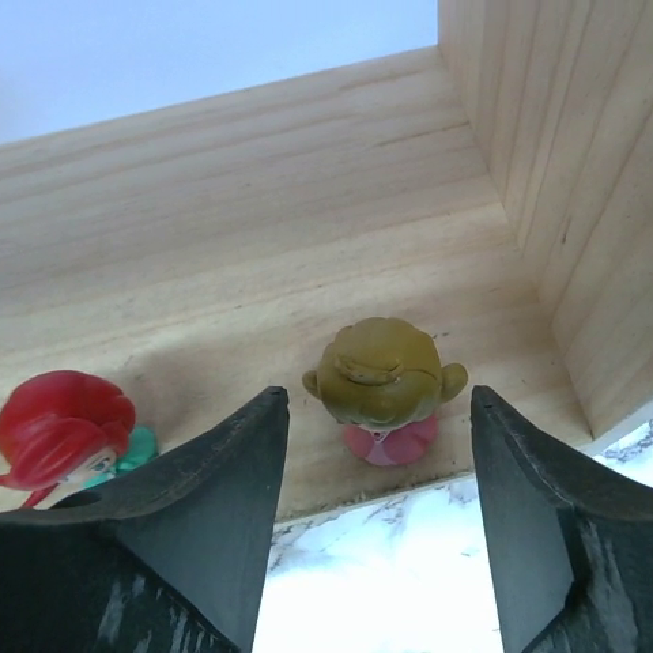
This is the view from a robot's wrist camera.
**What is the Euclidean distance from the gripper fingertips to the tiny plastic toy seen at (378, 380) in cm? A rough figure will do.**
1 centimetre

